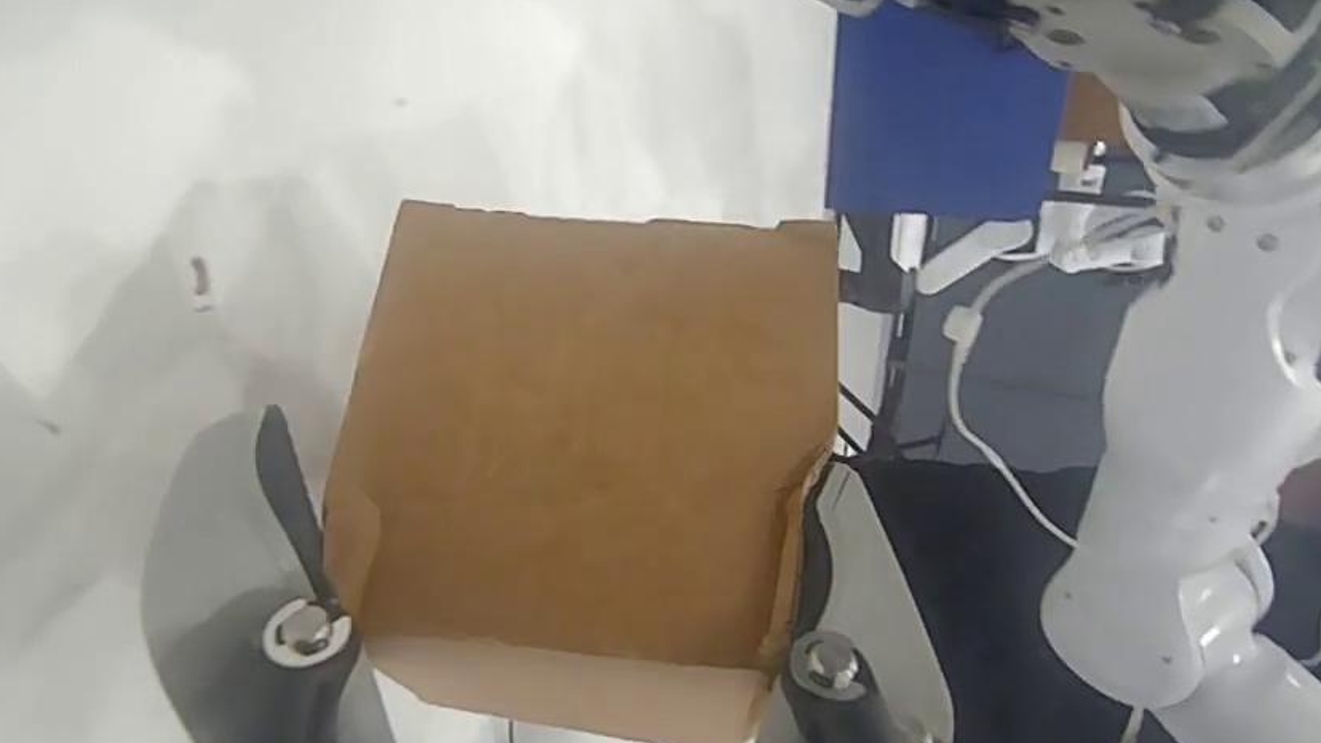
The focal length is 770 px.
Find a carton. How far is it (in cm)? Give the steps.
Position in the image: (583, 451)
Edge pixels: (346, 413), (798, 494)
Span in the image = √((798 − 346)² + (494 − 413)²) = 459 px
Real span ≈ 7.4 cm
Distance from the camera = focal length × real span / span in the image = 770 × 7.4 / 459 = 12.4 cm
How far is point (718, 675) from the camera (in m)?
0.113
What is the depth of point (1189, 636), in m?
0.429
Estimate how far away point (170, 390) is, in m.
0.164
